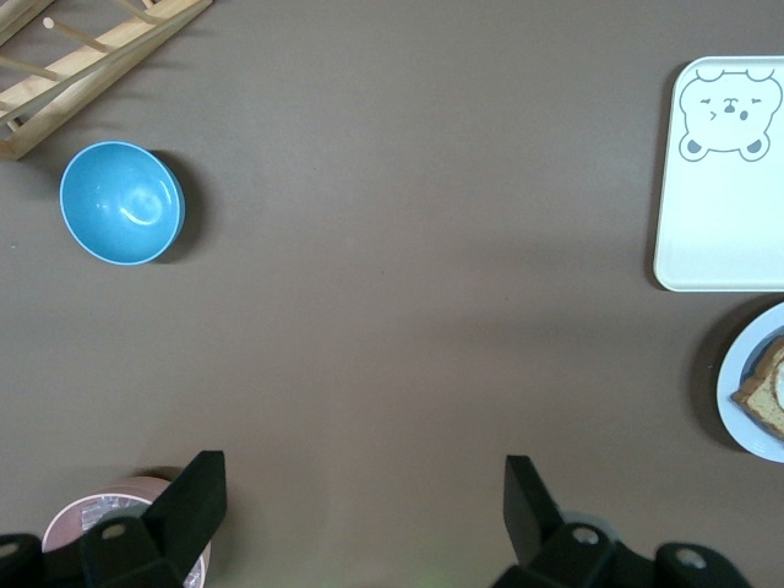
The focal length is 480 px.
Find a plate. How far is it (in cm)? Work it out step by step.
Pixel: (719, 238)
Opposite edges: (719, 56), (719, 290)
Size in the image = 290 - 56 = 234 px
Physical size ≈ 26.9 cm
Depth = focal length × physical size / size in the image = 480 × 26.9 / 234 = 55.2 cm
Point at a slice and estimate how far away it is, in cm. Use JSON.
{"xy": [761, 395], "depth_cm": 56.3}
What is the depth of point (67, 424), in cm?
63.0
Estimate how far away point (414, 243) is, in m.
0.577
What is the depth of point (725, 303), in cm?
58.7
